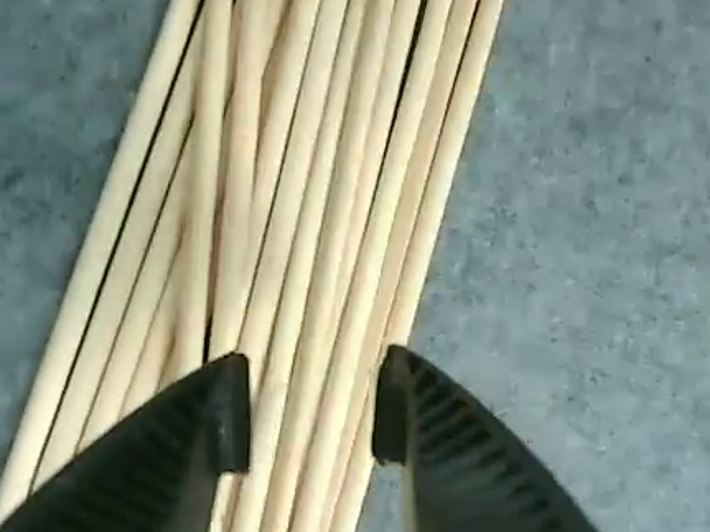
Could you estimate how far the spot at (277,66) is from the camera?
Close to 16.7 cm.
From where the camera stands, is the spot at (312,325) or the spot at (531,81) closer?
the spot at (312,325)
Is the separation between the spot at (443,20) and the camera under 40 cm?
yes
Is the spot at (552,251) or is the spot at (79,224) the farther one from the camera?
The spot at (552,251) is farther.
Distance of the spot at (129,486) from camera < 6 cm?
no
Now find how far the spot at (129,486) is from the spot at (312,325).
Roughly 7.3 cm.
